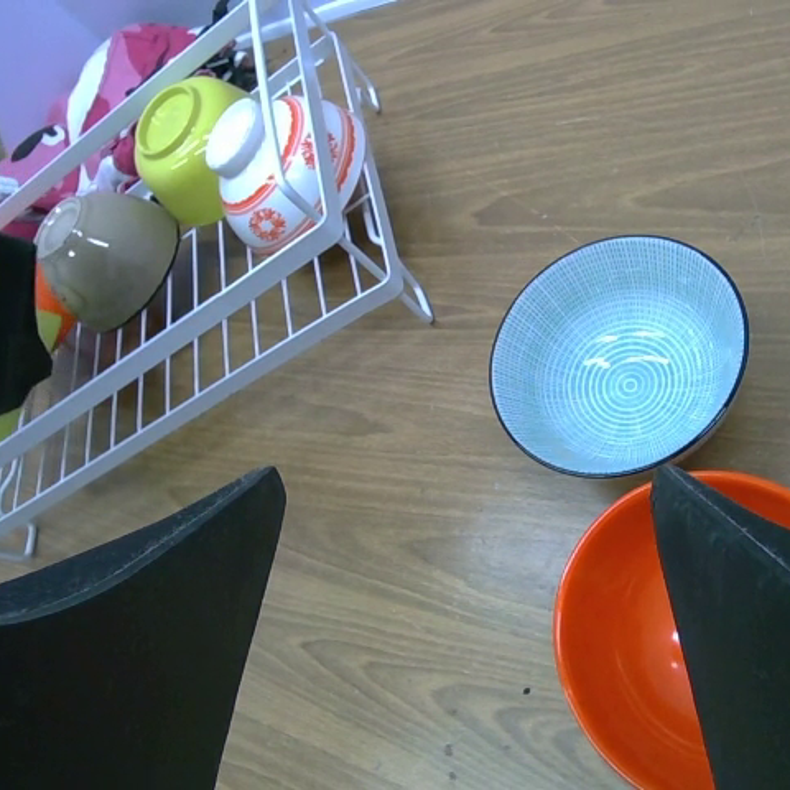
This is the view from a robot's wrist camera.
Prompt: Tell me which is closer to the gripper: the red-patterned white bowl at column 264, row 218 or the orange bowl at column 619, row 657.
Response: The orange bowl.

